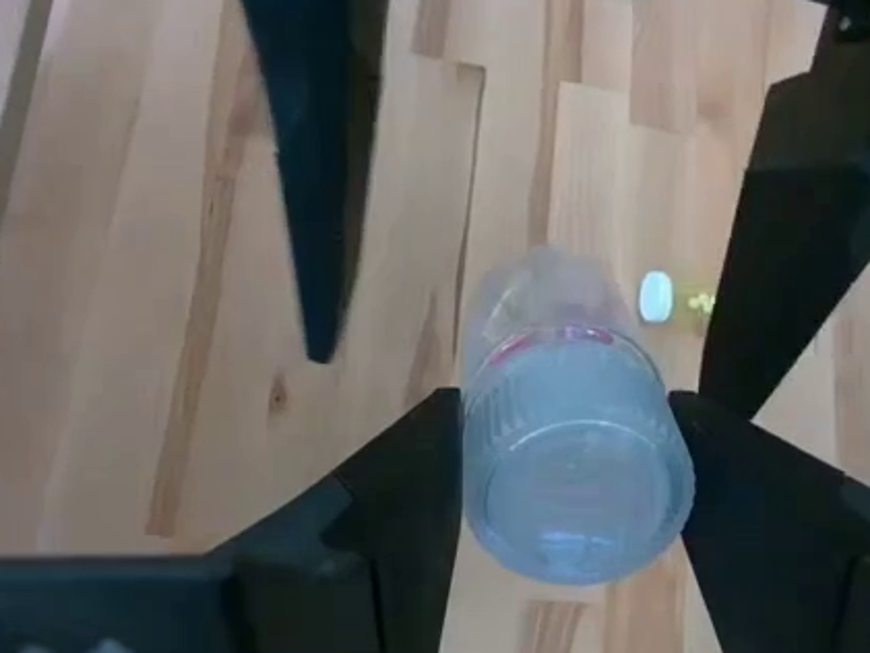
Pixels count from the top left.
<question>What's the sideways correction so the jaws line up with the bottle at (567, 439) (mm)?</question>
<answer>Left by 2 mm</answer>
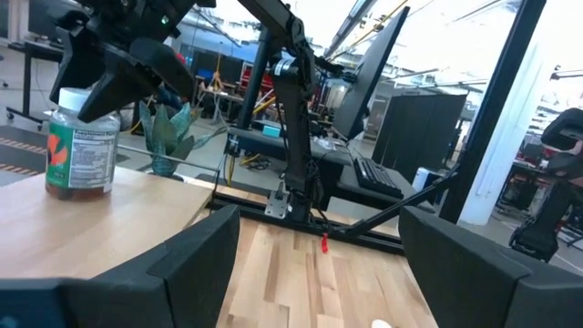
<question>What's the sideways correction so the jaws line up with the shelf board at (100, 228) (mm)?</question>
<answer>Left by 196 mm</answer>
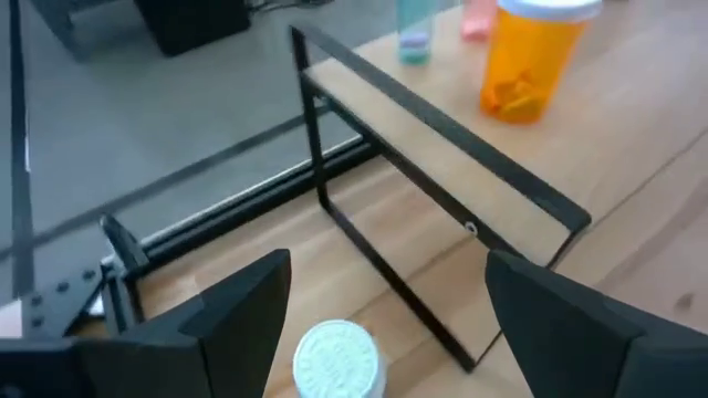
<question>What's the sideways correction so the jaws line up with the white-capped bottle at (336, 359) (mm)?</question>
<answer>Left by 20 mm</answer>
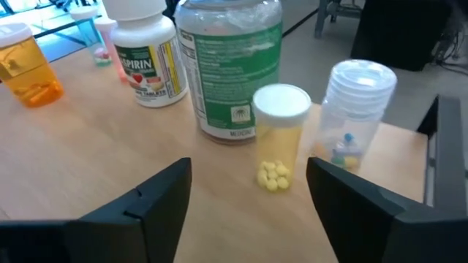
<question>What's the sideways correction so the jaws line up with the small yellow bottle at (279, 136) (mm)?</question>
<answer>Right by 13 mm</answer>
